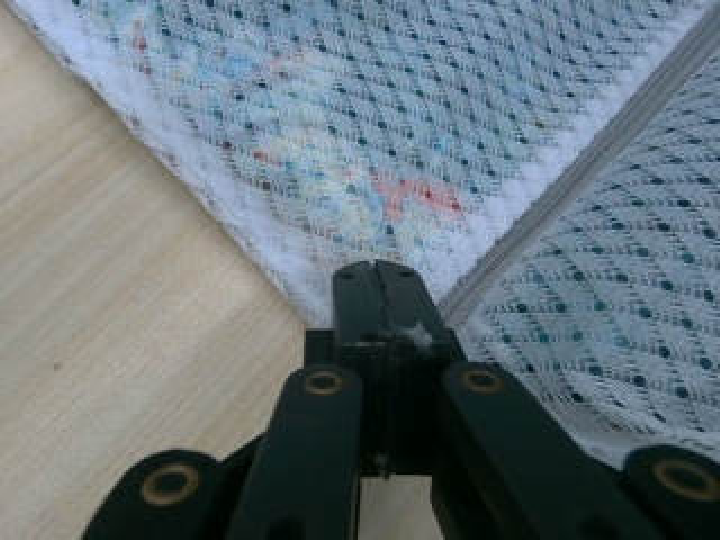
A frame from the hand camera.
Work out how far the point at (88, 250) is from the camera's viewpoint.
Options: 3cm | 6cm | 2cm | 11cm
11cm
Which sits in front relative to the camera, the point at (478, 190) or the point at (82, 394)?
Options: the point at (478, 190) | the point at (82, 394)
the point at (82, 394)
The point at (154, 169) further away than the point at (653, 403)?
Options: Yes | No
Yes
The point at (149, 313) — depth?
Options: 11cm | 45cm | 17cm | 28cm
11cm
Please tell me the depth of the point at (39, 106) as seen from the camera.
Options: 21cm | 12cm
12cm
